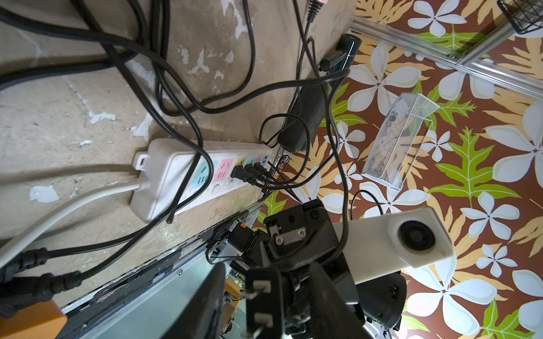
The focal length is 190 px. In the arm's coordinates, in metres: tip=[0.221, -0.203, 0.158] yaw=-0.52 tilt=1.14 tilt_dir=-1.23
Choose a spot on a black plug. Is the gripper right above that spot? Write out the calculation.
Black plug: at (261, 299)
Where the gripper would land: (269, 273)
Gap right in the picture: about -0.011 m
Gap up in the picture: about 0.001 m
Picture right, in the arm's axes = (cos(yaw), sin(yaw)) = (cos(-0.52), sin(-0.52)) = (0.868, -0.497)
Picture up, in the arm's axes = (-sin(yaw), cos(yaw)) = (0.497, 0.868)
Move = gap right * picture right + gap up * picture up = -0.011 * (0.868, -0.497) + 0.001 * (0.497, 0.868) = (-0.009, 0.006) m
Target = tip + move = (0.221, -0.203) + (-0.009, 0.006) = (0.212, -0.197) m
Length of the move = sqrt((-0.009)^2 + 0.006^2) = 0.011 m
Lined up (within 0.02 m)? 0.011 < 0.02, so yes
